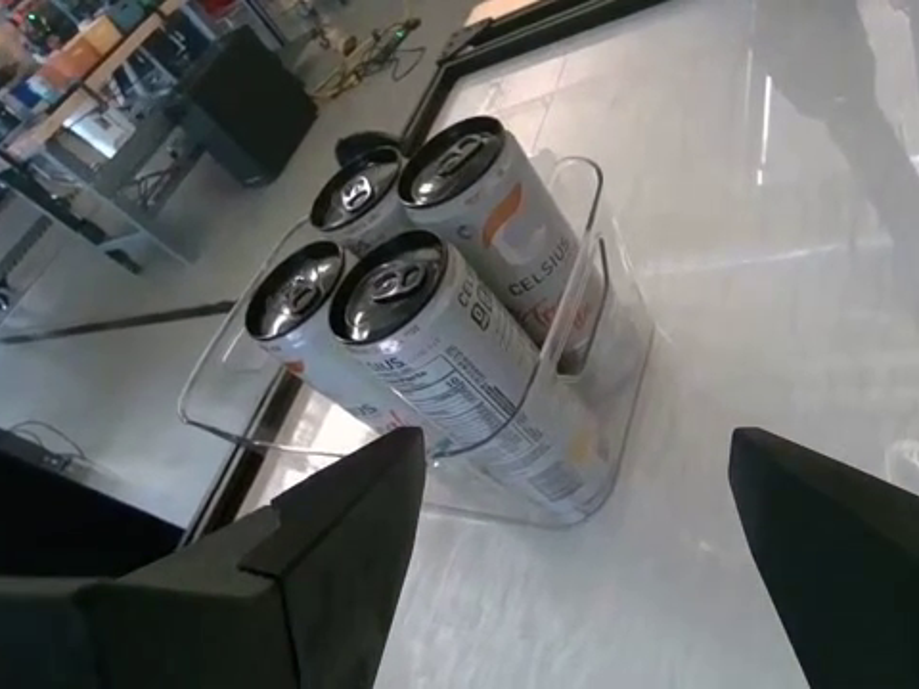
To land the fingertips on the soda can at (473, 192), translate the gripper 33 mm to the left, 30 mm up and 153 mm forward.
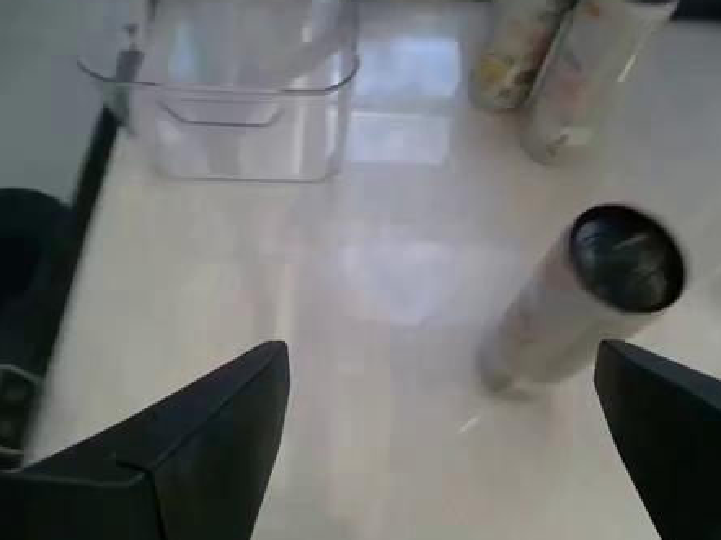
To land the fingertips on the white can at (612, 20), translate the gripper 122 mm to the right, 88 mm up and 267 mm forward.
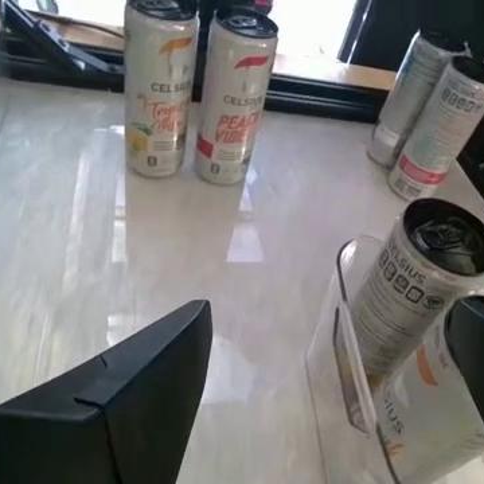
To land the fingertips on the soda can at (432, 51), translate the gripper 130 mm to the right, 84 mm up and 391 mm forward.
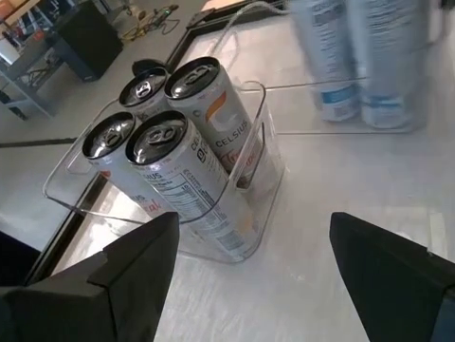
To land the fingertips on the soda can at (141, 99), translate the gripper 93 mm to the left, 23 mm up and 191 mm forward.
